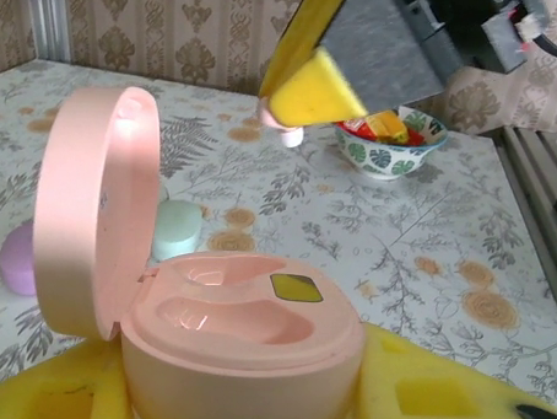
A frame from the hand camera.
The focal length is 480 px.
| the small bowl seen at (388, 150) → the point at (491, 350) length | 8.1 inches |
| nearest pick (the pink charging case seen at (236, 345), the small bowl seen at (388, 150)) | The pink charging case |
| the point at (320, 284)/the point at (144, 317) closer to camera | The point at (144, 317) |
